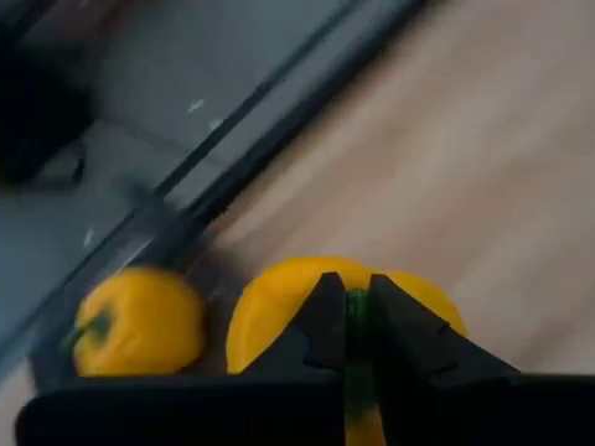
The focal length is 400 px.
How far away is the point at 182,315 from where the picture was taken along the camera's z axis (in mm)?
271

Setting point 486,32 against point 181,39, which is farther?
point 181,39

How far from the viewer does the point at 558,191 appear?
0.25m

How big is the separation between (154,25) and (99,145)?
700mm

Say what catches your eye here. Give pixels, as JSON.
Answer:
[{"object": "grey tray", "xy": [113, 236]}, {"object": "glossy yellow pepper", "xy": [347, 311]}]

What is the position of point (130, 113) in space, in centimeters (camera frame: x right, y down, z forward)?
(-76.0, -50.2, 189.2)

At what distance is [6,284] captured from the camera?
181.2cm

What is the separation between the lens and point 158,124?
1782 mm

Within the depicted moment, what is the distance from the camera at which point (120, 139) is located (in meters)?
1.85

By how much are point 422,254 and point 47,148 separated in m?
2.15

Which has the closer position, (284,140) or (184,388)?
(184,388)

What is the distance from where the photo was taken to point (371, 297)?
0.305 feet

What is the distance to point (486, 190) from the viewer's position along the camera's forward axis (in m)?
0.27

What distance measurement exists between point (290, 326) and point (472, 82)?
30.4 cm

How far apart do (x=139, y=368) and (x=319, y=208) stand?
0.17 m

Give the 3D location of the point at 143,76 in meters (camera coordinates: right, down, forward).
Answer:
(-0.732, -0.700, 1.966)

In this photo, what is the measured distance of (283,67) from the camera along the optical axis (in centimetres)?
160.3

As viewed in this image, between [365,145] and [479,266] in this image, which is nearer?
[479,266]
